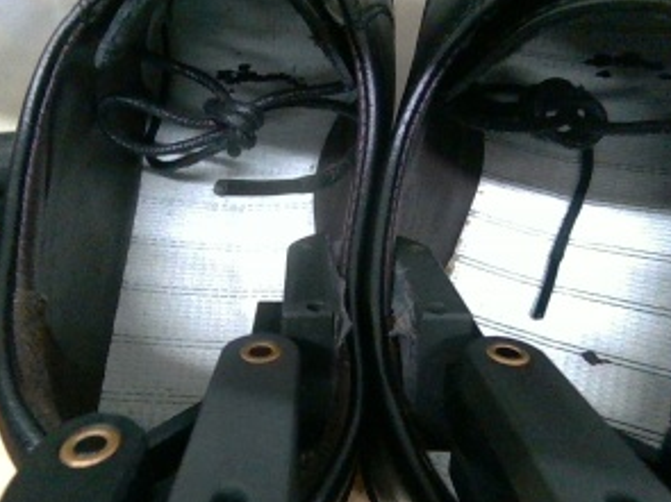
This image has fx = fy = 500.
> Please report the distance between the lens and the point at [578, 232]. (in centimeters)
19.6 centimeters.
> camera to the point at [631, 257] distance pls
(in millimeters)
192 millimeters.
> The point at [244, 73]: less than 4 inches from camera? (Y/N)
N.
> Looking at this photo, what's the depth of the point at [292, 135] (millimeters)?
216 millimeters.
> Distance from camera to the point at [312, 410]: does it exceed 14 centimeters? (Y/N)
N.
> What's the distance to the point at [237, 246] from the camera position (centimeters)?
19.7 centimeters.
